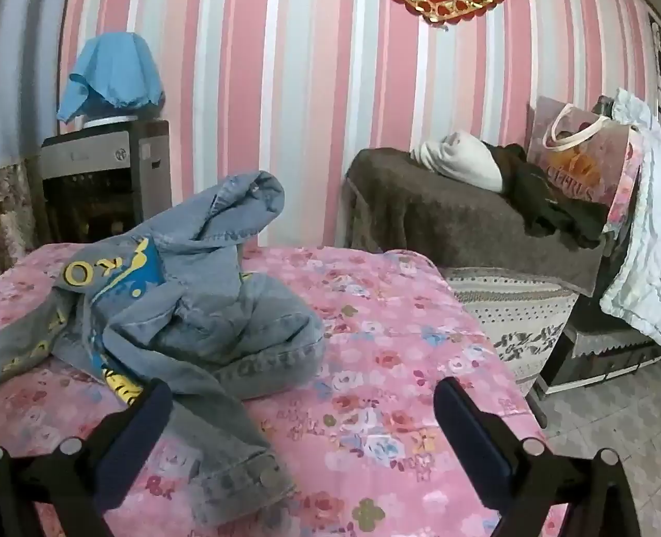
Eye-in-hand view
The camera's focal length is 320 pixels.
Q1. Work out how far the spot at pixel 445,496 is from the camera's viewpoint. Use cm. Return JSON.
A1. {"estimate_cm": 21.6}

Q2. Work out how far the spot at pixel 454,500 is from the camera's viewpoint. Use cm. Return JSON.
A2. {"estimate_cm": 21.1}

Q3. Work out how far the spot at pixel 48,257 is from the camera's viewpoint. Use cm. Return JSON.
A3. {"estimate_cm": 55.1}

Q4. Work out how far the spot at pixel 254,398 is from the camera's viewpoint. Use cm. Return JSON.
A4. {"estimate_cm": 31.0}

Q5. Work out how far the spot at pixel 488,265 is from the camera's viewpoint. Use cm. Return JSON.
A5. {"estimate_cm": 72.0}

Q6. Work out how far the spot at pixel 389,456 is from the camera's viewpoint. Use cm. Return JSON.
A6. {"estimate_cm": 25.8}

